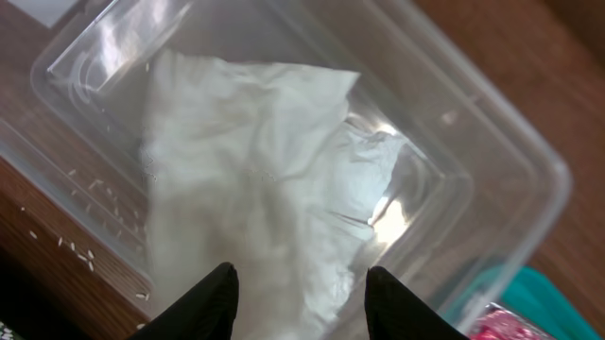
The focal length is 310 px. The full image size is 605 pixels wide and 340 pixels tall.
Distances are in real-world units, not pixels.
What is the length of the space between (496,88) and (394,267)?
183 mm

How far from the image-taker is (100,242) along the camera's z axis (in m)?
0.239

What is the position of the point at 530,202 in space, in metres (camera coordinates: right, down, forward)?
(0.127, 0.018, 0.170)

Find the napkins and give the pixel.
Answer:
(255, 170)

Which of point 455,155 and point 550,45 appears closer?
point 455,155

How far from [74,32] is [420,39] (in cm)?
27.5

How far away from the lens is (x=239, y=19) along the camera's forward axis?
24.6cm

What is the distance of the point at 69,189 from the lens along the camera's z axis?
23.7 cm

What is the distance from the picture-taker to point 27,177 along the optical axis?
0.768 feet

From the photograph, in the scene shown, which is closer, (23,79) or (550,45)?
(23,79)

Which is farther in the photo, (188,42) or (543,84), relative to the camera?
(543,84)

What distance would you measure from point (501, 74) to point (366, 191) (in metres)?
0.162

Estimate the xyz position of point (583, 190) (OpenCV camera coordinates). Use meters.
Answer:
(0.258, 0.018, 0.280)

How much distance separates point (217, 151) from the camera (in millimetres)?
238

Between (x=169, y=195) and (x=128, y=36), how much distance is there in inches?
5.13

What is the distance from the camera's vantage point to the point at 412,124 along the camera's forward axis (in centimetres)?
25.5

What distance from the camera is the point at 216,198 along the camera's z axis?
0.238 metres

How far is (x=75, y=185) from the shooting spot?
23.7 cm
